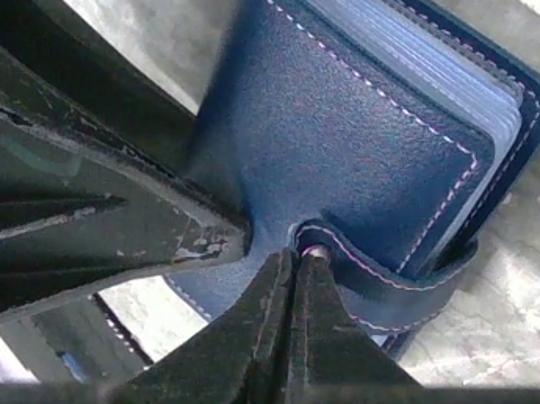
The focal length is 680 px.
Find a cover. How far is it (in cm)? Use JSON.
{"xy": [351, 140], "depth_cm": 13.7}
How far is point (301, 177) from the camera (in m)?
0.15
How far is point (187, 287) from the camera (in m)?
0.19
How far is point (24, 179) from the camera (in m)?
0.14
